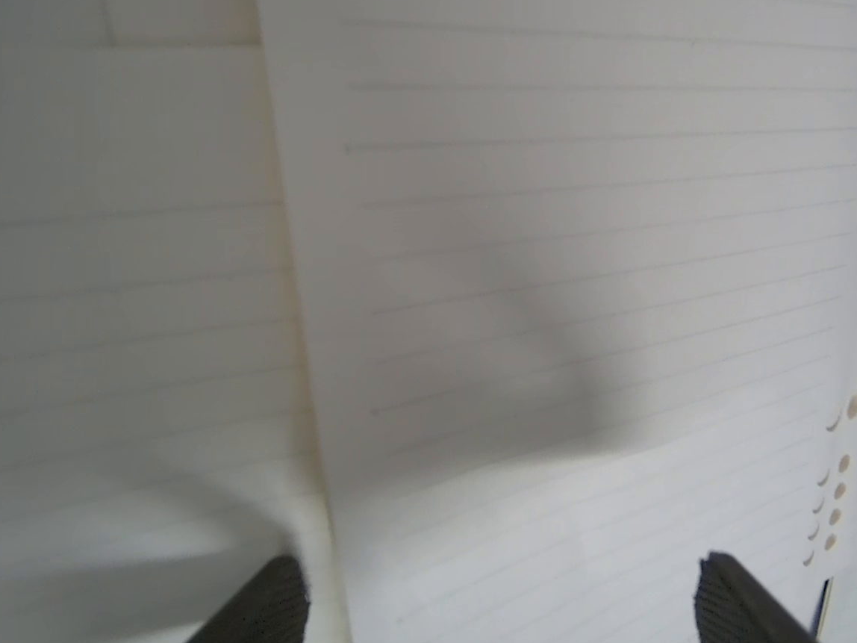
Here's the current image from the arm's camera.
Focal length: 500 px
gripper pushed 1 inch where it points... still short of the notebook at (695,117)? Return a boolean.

True

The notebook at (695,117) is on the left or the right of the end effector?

right

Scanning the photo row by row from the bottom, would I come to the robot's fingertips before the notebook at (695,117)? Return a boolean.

True

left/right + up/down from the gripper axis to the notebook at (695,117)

Right 3.9 cm and up 7.3 cm

